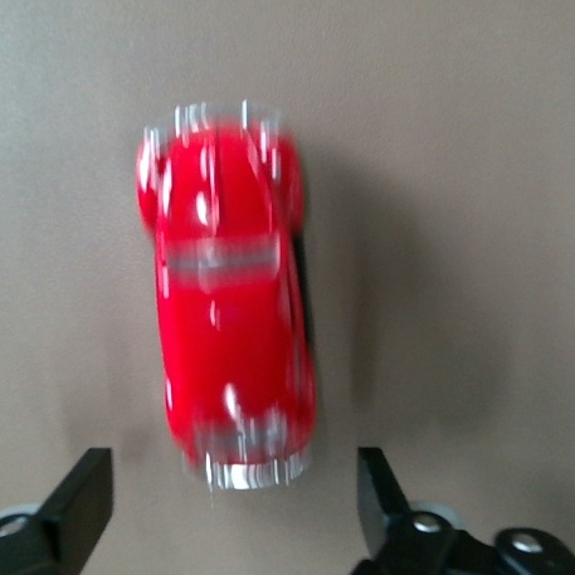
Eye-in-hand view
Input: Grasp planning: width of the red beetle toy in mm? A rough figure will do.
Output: 37 mm
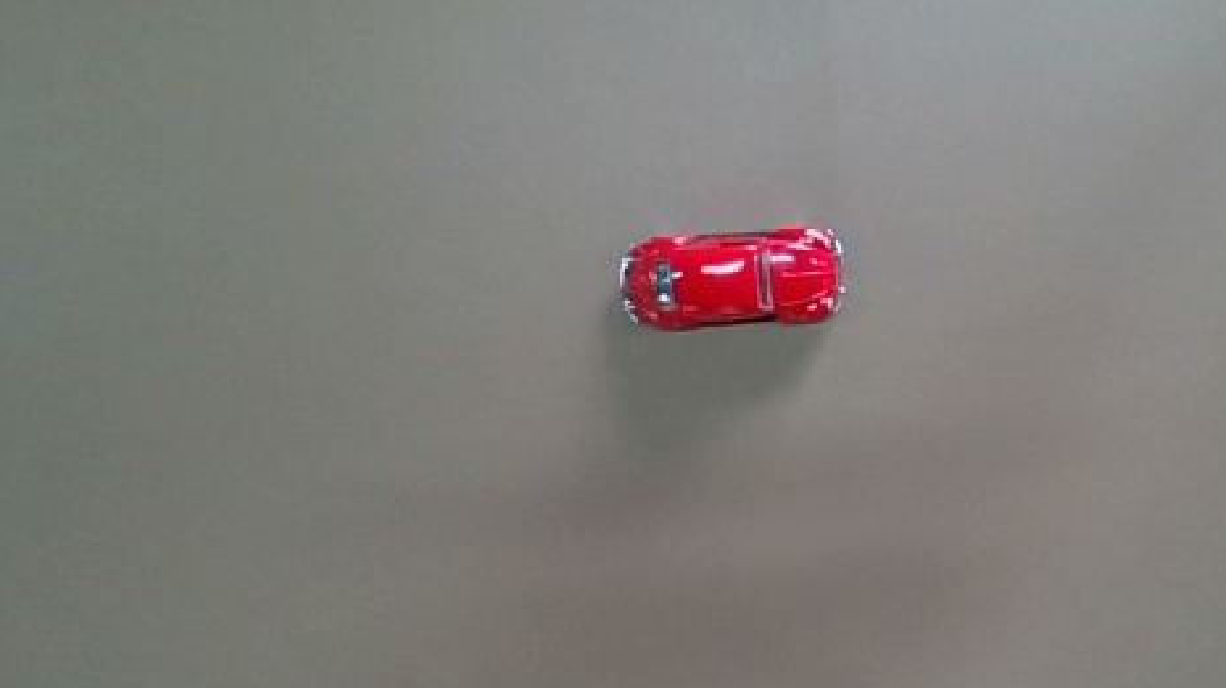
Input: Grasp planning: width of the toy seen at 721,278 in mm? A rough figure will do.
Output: 44 mm
